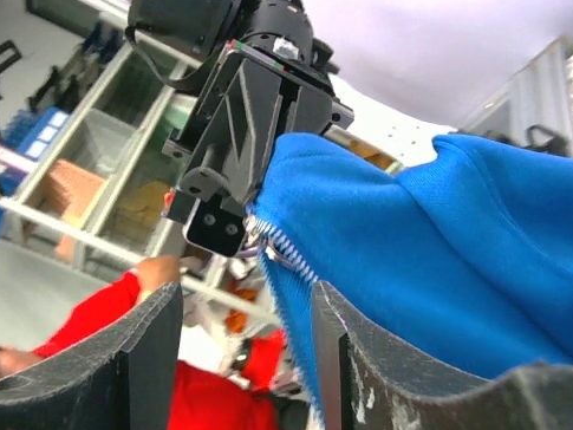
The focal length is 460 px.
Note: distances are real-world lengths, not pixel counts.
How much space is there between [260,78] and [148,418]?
0.17 m

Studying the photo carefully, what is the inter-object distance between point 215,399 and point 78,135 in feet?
5.78

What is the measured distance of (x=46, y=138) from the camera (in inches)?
86.95

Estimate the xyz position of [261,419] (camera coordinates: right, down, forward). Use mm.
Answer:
(-56, 462, 1026)

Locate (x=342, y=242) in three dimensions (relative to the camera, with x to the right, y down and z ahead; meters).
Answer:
(0.021, 0.010, 0.174)

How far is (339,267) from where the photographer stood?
17.1 centimetres

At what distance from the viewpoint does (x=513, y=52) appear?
71.8 cm

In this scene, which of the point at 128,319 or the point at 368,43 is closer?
the point at 128,319

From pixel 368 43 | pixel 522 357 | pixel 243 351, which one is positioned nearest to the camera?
pixel 522 357

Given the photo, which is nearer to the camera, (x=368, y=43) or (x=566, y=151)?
(x=566, y=151)

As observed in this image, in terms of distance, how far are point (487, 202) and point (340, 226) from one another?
0.06 m

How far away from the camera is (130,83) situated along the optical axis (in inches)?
105.38

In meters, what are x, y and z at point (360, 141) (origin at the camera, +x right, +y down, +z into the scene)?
(0.089, -0.089, 0.568)

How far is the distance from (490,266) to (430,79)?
0.68m

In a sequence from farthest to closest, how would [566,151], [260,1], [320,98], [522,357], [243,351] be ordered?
[243,351] > [566,151] > [260,1] > [320,98] > [522,357]

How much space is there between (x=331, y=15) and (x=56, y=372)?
752 millimetres

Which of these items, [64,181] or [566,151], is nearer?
[566,151]

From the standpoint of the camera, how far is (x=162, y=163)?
2.50m

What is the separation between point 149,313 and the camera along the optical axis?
0.356 ft

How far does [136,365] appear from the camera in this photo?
9.3 cm

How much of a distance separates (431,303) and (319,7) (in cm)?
66.0

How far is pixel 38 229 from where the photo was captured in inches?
88.93

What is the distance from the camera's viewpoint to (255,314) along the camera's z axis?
231.4 cm
